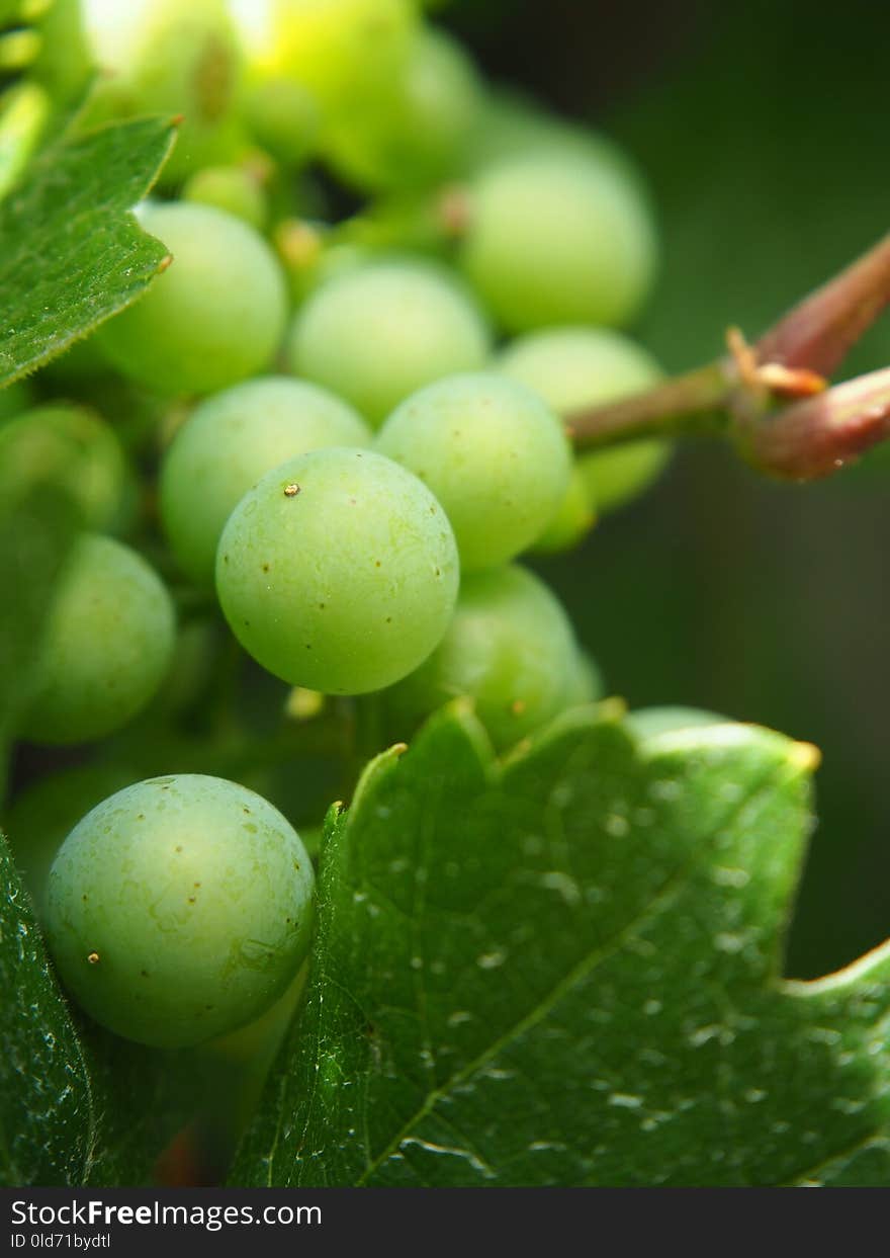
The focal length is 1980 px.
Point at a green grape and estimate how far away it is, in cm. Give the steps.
Pixel: (180, 910)
Endpoints: (89, 1013), (270, 804)
Size in the image = sqrt((270 - 89)^2 + (1013 - 804)^2) = 276 px
Physical size ≈ 1.4 cm
Distance from the camera = focal length * physical size / size in the image = 1980 * 1.4 / 276 = 10.0 cm
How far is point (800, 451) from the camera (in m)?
0.115
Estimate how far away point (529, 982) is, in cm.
9.3
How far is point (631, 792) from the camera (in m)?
0.089
